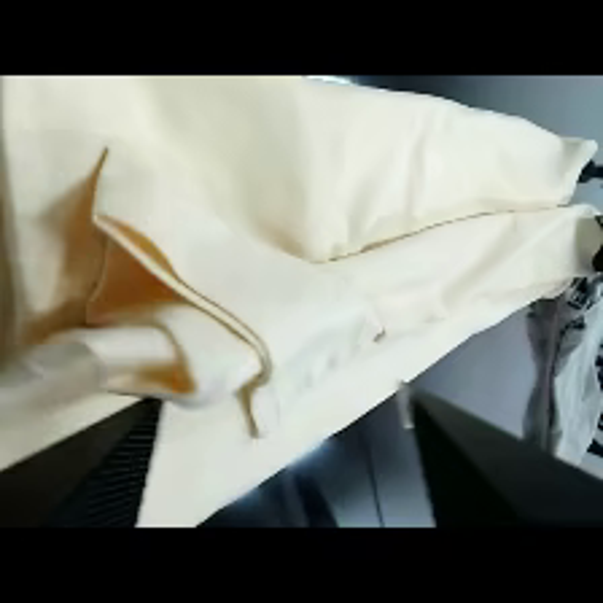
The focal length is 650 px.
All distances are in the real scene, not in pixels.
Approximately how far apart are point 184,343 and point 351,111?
6.17 inches

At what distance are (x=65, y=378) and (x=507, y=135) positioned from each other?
0.395 m

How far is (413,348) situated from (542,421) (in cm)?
51.3

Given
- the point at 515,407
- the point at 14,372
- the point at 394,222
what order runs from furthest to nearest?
the point at 515,407 → the point at 394,222 → the point at 14,372

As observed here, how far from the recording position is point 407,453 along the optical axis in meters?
0.488

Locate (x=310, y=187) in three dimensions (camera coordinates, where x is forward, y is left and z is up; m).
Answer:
(0.296, -0.014, 0.057)

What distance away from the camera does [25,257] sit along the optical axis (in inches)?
7.43

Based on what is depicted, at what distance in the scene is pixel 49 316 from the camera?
19.8cm

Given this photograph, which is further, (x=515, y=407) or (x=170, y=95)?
(x=515, y=407)

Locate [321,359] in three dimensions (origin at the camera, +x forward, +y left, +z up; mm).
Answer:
(317, -20, -23)

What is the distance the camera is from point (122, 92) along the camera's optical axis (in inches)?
7.99

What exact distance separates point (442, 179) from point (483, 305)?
0.480 feet

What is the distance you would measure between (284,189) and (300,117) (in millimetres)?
31

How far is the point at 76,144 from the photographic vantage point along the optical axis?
19.3 centimetres

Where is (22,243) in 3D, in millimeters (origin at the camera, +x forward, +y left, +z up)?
(187, 75, 20)

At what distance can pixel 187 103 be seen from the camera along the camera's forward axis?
227 millimetres

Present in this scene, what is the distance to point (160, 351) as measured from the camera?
0.688 ft

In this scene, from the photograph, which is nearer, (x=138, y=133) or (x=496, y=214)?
(x=138, y=133)

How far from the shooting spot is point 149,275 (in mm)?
219

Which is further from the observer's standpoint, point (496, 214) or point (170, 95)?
point (496, 214)

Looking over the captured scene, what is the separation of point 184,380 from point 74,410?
0.122 feet

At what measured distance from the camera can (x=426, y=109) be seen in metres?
0.372

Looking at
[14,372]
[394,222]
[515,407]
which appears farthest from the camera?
[515,407]
